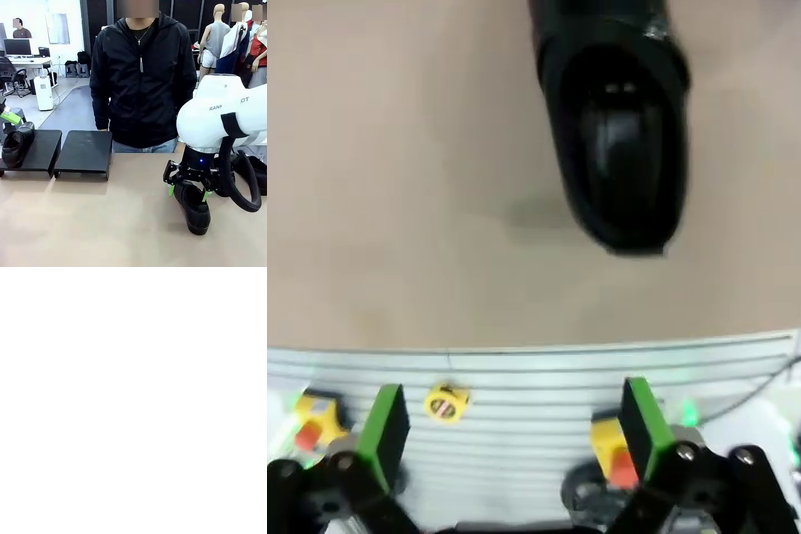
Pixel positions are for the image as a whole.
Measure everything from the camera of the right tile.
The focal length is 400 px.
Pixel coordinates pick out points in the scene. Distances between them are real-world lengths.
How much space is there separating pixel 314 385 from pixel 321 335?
1.016 ft

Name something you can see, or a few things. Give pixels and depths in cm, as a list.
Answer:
- shoe [614, 133]: 18.7 cm

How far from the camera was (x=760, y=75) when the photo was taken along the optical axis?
9.13 inches

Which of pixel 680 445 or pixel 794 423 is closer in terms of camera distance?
pixel 680 445

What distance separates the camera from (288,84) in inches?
10.57

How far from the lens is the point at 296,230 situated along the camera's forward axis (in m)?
0.323

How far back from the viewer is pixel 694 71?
0.785 ft

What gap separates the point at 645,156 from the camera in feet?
0.625

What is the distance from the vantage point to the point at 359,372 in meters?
0.574

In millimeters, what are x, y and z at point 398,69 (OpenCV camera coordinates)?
(-98, -146, 260)

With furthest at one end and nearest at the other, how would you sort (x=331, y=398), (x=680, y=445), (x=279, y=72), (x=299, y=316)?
(x=331, y=398)
(x=299, y=316)
(x=279, y=72)
(x=680, y=445)

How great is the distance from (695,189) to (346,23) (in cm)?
29.1

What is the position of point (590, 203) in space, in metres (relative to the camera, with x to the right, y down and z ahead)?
(0.028, -0.032, 0.199)

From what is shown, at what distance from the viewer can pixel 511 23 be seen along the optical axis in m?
0.240

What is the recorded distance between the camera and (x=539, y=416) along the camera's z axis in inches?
22.21

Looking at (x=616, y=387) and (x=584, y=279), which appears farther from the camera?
(x=616, y=387)

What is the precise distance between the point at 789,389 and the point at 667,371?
0.203 metres

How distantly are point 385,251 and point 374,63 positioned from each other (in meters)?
0.153
